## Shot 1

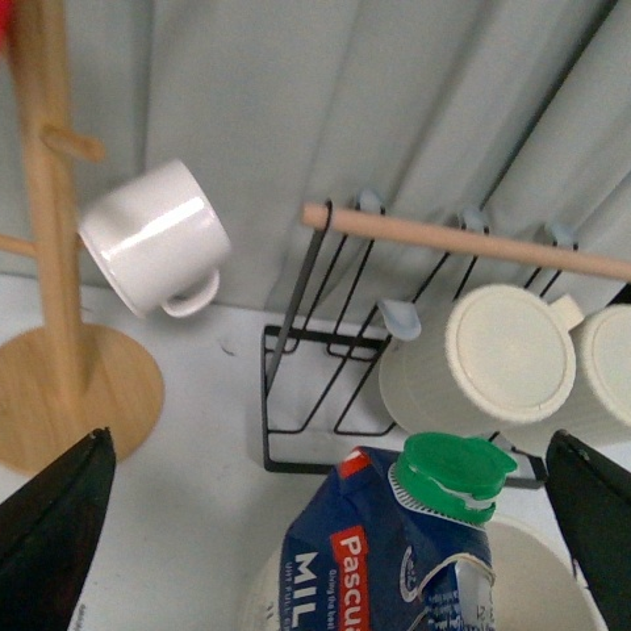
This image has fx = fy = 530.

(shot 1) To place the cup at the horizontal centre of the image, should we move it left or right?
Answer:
right
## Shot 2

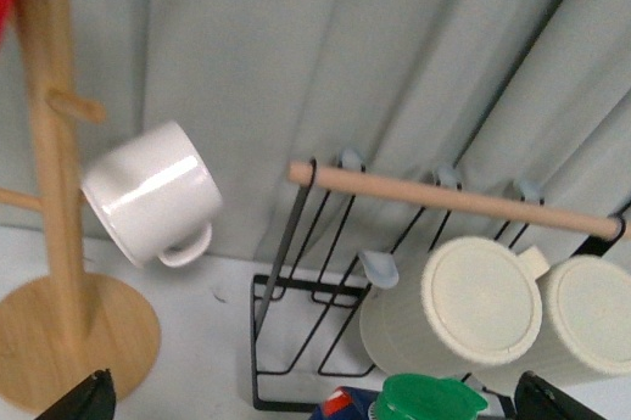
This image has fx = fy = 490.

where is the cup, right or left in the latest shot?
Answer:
left
